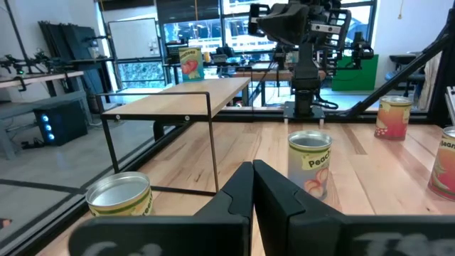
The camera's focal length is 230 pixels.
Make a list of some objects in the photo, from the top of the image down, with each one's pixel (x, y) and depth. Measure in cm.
1. whiteboard: [131, 39]; 452.9 cm
2. tin can: [190, 58]; 64.4 cm
3. green box: [364, 79]; 441.9 cm
4. wooden shelf: [28, 79]; 262.5 cm
5. wooden shelf: [221, 91]; 52.1 cm
6. tin can: [393, 114]; 54.3 cm
7. black computer tower: [60, 124]; 282.7 cm
8. tin can: [309, 155]; 34.3 cm
9. tin can: [126, 193]; 27.1 cm

